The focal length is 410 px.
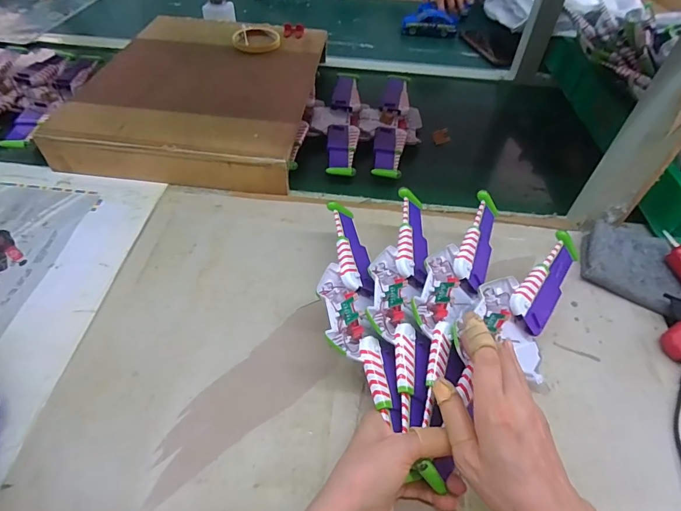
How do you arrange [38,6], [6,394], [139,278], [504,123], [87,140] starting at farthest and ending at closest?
[38,6] → [504,123] → [87,140] → [139,278] → [6,394]

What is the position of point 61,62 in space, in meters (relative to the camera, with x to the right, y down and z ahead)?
(-0.549, -0.379, 0.799)

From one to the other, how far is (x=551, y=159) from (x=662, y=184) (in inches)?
11.65

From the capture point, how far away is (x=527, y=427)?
0.930ft

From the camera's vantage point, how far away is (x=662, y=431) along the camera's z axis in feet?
1.297

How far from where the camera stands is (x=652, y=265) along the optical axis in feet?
1.667

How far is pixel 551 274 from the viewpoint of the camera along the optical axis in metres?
0.426

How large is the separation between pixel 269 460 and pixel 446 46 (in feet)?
3.131

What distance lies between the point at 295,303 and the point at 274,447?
155 millimetres

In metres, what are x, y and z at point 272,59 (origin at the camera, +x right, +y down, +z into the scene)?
(-0.125, -0.360, 0.746)

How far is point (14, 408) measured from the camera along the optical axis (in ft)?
1.248

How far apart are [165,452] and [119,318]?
0.529 feet

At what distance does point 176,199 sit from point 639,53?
30.54 inches

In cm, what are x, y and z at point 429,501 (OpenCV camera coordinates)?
(7.5, 20.5, 33.8)

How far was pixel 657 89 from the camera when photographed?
42.9 centimetres

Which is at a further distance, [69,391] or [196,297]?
[196,297]

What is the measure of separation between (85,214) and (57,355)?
0.212 metres

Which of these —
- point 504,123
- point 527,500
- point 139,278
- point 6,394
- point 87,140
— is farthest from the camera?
point 504,123

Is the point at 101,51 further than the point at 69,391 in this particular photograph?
Yes

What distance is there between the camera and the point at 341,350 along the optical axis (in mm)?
364

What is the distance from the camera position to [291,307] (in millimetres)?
465

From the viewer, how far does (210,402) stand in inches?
15.64

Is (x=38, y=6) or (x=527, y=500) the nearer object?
(x=527, y=500)
